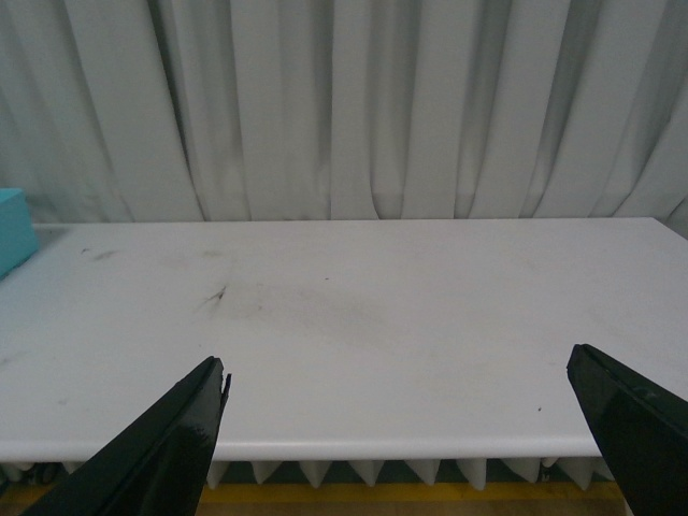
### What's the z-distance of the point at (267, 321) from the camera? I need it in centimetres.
From where the picture was taken, the point at (267, 321) is about 52.3 centimetres away.

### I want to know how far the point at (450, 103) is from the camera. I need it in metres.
In camera coordinates, the point at (450, 103) has a depth of 0.608 metres.

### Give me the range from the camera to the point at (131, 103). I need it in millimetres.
In this image, the depth of the point at (131, 103) is roughly 599 millimetres.

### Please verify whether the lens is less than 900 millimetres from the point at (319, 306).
Yes

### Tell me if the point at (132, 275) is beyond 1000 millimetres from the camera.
No

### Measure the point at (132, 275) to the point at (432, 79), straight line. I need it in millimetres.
Going straight from the point at (132, 275) to the point at (432, 79) covers 508 millimetres.

